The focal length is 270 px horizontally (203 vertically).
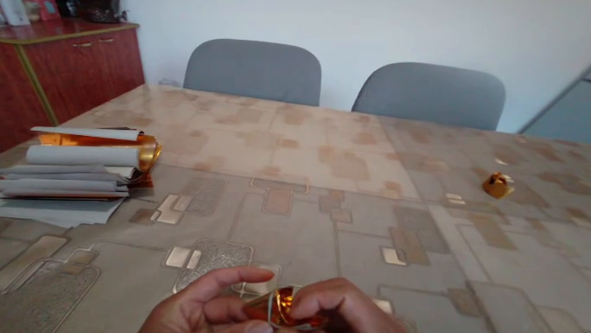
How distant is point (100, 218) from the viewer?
310 millimetres

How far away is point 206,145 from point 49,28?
1516 millimetres

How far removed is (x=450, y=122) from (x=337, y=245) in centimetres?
64.9

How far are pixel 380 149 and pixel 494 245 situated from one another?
0.272m

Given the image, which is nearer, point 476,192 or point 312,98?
point 476,192

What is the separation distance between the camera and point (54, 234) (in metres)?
0.285

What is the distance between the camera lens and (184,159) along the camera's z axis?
1.425 feet

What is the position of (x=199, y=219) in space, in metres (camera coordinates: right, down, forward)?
(-0.122, 0.086, 0.340)

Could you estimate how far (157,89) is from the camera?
26.52 inches

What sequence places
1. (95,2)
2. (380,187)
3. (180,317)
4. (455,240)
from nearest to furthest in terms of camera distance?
(180,317)
(455,240)
(380,187)
(95,2)

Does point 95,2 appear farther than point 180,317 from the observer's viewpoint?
Yes

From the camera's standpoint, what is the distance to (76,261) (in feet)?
0.877

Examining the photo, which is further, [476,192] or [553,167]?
[553,167]

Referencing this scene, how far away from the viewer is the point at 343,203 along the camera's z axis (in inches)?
16.28

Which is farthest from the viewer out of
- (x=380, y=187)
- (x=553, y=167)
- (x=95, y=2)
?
(x=95, y=2)

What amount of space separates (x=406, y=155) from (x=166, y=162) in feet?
1.507

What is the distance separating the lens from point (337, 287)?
0.201 meters

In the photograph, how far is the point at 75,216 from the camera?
305 mm

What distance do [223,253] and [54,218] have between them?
0.205 metres

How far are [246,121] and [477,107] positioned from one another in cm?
64.9

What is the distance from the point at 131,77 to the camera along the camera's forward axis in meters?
1.534

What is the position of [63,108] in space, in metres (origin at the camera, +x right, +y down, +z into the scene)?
(-1.032, -0.343, 1.088)

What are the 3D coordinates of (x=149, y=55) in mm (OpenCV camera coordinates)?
(-912, -921, 1532)
